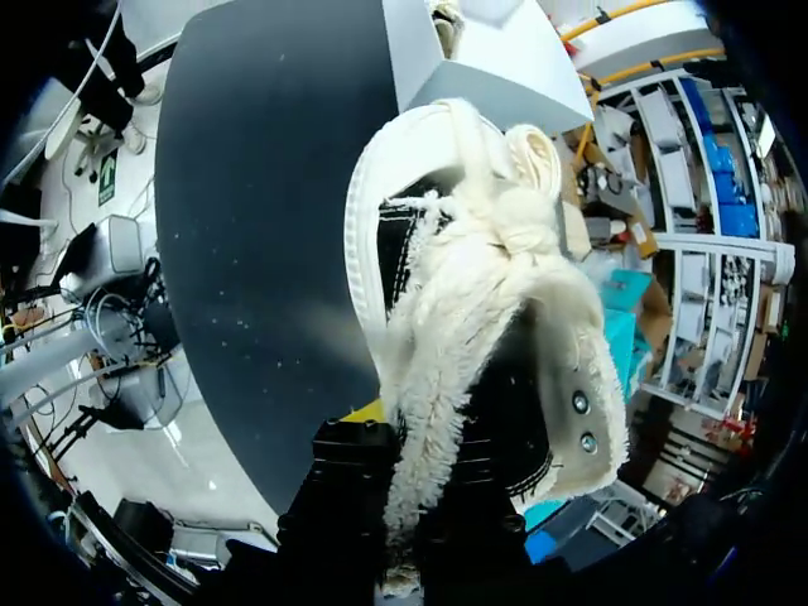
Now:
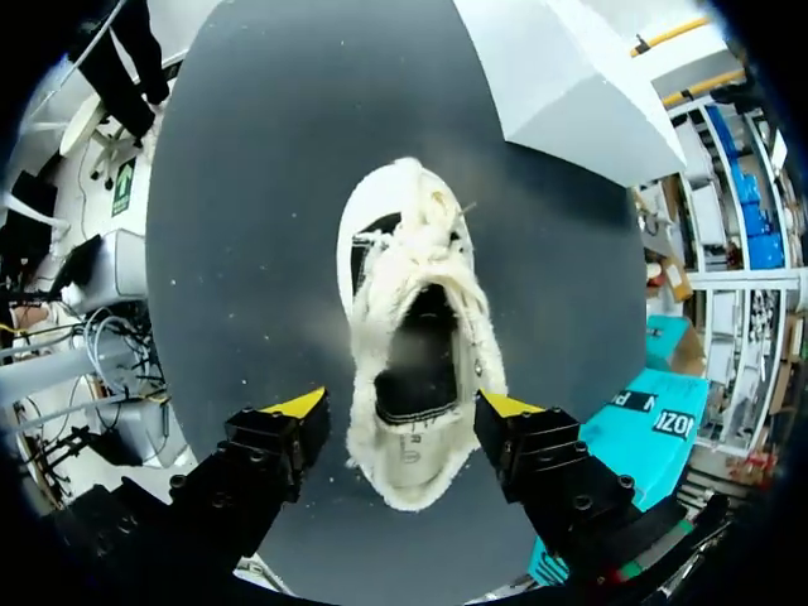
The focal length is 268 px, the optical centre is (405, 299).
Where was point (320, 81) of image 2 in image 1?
[263, 92]
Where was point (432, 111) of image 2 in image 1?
[341, 103]
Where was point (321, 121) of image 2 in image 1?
[264, 123]
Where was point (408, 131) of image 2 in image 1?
[321, 121]
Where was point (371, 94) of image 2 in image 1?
[298, 97]
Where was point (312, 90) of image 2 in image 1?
[258, 100]
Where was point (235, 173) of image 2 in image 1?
[212, 164]
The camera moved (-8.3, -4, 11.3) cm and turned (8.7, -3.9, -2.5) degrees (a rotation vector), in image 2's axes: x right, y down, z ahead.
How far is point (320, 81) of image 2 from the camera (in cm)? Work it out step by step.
Match in image 1: (263, 92)
Lens distortion: too large to triangulate
Estimated depth ~ 18.5 cm
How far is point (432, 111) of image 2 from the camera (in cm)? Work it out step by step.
Match in image 1: (341, 103)
Lens distortion: too large to triangulate
Estimated depth ~ 21.7 cm
